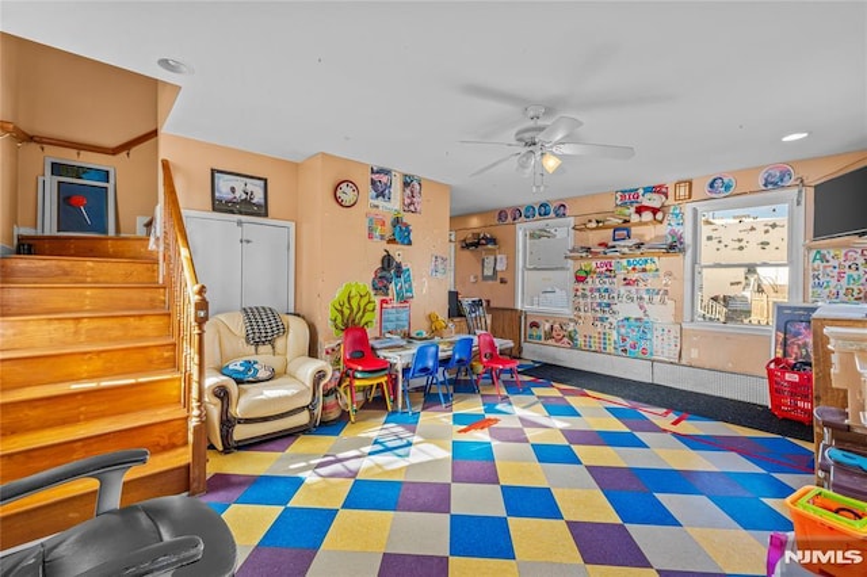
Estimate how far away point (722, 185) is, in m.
4.36
